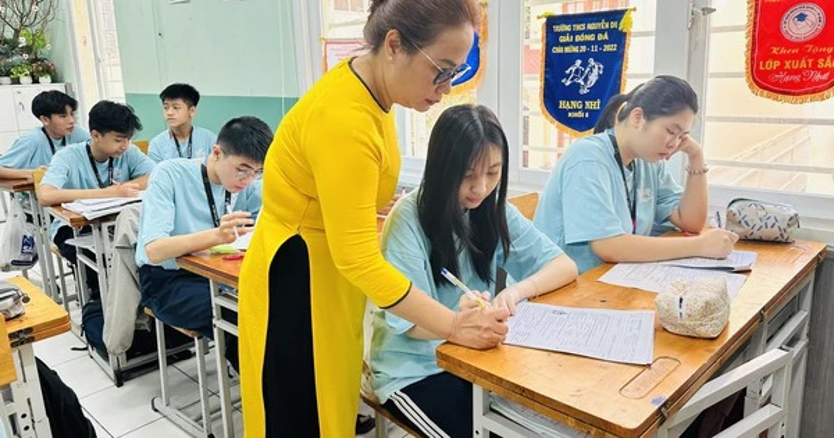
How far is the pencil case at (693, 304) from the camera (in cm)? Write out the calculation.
Edges: (655, 307), (731, 307)
True span ~ 15.1 cm
Apparent span = 731 - 655 = 76 px
Focal length ~ 610 px
Distance from the camera = focal length * true span / apparent span = 610 * 15.1 / 76 = 121.2 cm
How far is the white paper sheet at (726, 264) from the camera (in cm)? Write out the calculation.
Edges: (659, 262), (755, 262)
True span ~ 26.3 cm
Apparent span = 755 - 659 = 96 px
Distance from the camera = focal length * true span / apparent span = 610 * 26.3 / 96 = 167.1 cm
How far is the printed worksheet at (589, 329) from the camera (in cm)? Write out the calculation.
Edges: (508, 327), (653, 338)
True span ~ 29.7 cm
Apparent span = sqrt((653 - 508)**2 + (338 - 327)**2) = 145 px
Distance from the camera = focal length * true span / apparent span = 610 * 29.7 / 145 = 124.9 cm
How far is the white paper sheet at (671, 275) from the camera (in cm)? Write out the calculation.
Edges: (603, 274), (743, 285)
True span ~ 36.4 cm
Apparent span = sqrt((743 - 603)**2 + (285 - 274)**2) = 140 px
Distance from the camera = focal length * true span / apparent span = 610 * 36.4 / 140 = 158.6 cm
